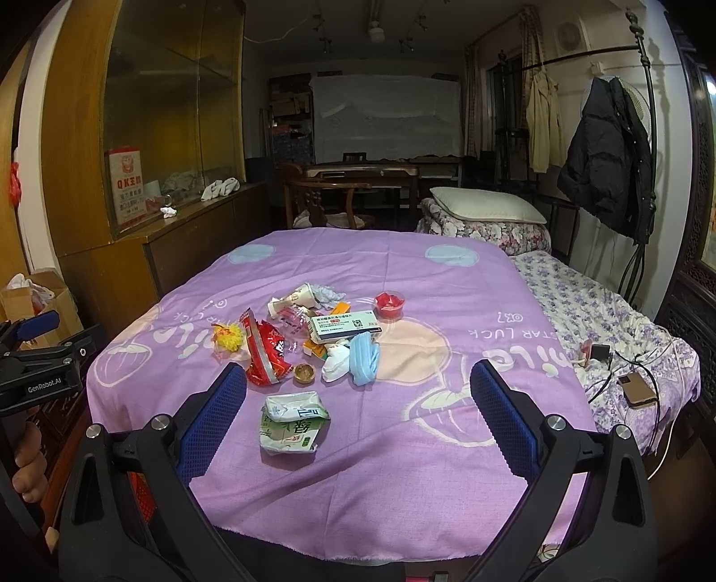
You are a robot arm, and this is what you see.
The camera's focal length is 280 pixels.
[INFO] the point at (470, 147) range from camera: 280.4 cm.
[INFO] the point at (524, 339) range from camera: 41.3 cm.
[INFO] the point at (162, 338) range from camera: 42.8 cm.
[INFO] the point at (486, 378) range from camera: 9.0 cm.
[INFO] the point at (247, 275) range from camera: 67.3 cm.
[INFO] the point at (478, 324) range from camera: 46.1 cm.
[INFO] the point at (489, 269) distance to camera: 66.3 cm.
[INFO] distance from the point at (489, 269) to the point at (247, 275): 63.1 cm.
